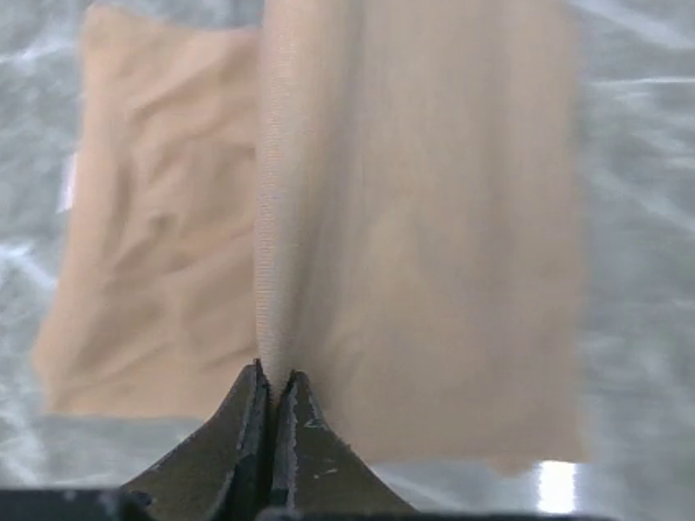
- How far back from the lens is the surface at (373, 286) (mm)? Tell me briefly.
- Somewhere near 296 millimetres.
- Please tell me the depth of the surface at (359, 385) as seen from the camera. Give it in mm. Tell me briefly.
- 288 millimetres or so.
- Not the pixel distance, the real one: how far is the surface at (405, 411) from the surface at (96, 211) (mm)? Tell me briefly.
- ~191 millimetres
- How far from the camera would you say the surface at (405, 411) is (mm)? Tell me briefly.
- Depth: 296 millimetres.
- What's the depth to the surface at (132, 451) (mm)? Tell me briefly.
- Looks like 312 millimetres.
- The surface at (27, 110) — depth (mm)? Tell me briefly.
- Estimated at 350 millimetres.
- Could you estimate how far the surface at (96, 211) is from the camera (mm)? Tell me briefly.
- The depth is 337 millimetres.
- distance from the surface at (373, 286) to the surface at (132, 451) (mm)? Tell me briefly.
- I get 147 millimetres.
